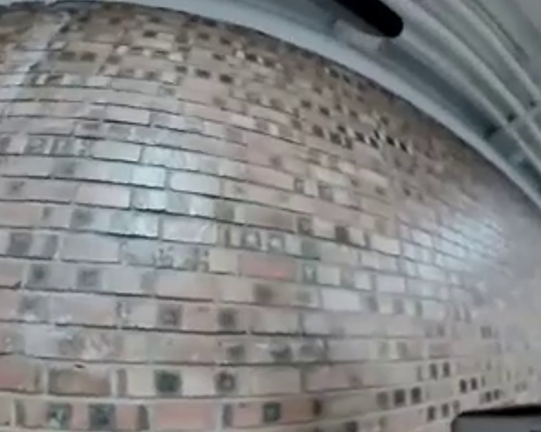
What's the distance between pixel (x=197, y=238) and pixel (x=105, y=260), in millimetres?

Best guess: 178 millimetres.

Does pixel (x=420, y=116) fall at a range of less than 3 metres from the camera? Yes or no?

yes

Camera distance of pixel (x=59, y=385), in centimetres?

Close to 30.2 centimetres.

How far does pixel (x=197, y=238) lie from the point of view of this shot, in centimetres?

It's roughly 53.3 centimetres from the lens.

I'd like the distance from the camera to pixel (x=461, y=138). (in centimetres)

Estimated at 148.4 centimetres.

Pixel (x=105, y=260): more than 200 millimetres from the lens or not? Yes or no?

yes

